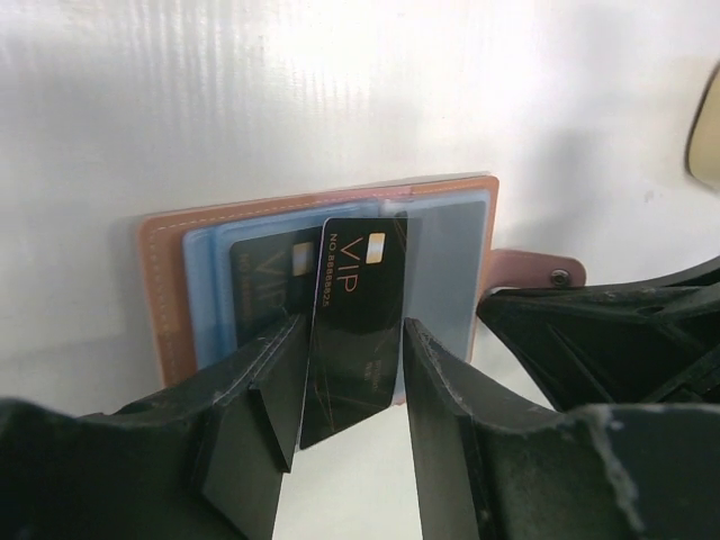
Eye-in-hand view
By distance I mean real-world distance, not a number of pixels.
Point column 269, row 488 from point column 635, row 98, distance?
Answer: 30.9 cm.
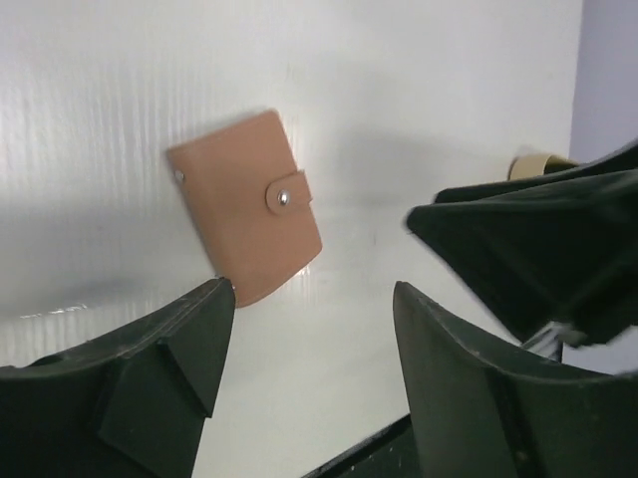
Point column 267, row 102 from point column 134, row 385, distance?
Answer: 22.0 cm.
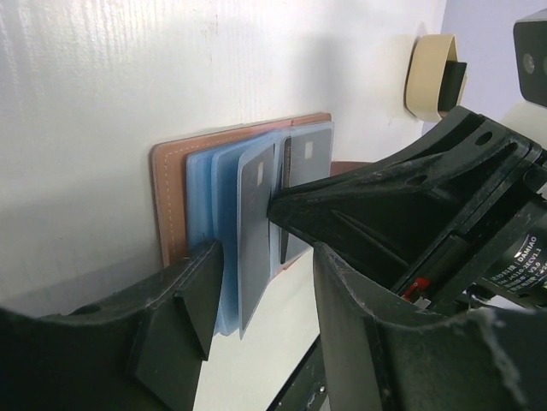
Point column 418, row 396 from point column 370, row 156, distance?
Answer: 35.2 cm.
